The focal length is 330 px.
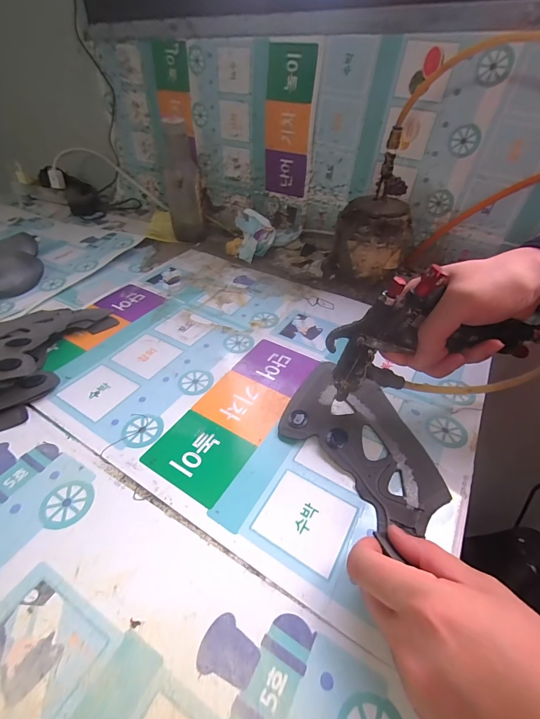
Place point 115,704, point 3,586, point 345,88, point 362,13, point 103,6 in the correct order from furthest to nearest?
point 103,6, point 345,88, point 362,13, point 3,586, point 115,704

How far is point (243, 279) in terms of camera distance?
563mm

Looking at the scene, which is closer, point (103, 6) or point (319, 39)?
point (319, 39)

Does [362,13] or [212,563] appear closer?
[212,563]

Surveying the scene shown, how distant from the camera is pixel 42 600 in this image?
223 mm

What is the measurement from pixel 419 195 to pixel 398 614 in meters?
0.574

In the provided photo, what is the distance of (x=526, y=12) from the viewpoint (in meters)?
0.383

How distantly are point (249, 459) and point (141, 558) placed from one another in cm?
11.3

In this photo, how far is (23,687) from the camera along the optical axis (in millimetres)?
192

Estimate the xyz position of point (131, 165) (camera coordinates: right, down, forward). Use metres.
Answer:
(-0.348, -0.487, 0.825)

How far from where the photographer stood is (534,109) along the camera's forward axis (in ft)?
1.396

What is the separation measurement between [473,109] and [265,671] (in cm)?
65.4

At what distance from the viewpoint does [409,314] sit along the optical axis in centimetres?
26.5

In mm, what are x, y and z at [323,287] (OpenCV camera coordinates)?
(88, -119, 539)

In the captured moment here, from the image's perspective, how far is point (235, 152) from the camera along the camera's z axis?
2.172ft

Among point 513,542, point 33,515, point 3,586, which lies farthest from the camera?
point 513,542

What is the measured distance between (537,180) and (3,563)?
714 mm

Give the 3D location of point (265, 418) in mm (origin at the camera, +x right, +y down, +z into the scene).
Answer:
(-5, 61, 340)

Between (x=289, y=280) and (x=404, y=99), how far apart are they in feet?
1.009

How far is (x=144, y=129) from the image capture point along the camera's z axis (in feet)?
2.454

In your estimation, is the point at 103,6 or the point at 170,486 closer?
the point at 170,486

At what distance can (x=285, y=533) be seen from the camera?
26.0 cm

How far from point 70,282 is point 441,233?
0.621 meters
